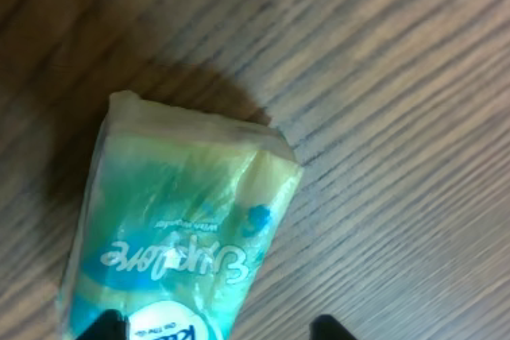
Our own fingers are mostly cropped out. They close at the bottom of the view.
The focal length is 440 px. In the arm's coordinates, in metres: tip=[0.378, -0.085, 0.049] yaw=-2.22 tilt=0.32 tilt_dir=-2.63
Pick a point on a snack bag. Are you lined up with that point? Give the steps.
Snack bag: pixel (194, 177)
Spot straight below the gripper: (202, 258)
Gap right in the image ≈ 0.000 m
Gap up in the image ≈ 0.025 m
Image right, in the arm's axes = (cos(yaw), sin(yaw)) = (cos(-2.22), sin(-2.22)) = (-0.605, -0.797)
Image up, in the arm's axes = (-sin(yaw), cos(yaw)) = (0.797, -0.605)
Move = gap right * image right + gap up * image up = 0.000 * (-0.605, -0.797) + 0.025 * (0.797, -0.605) = (0.020, -0.015) m
Target = tip + move = (0.378, -0.085) + (0.020, -0.015) = (0.398, -0.100) m
Length of the move = sqrt(0.020^2 + (-0.015)^2) = 0.025 m
Lined up (within 0.02 m)? 0.025 >= 0.02, so no
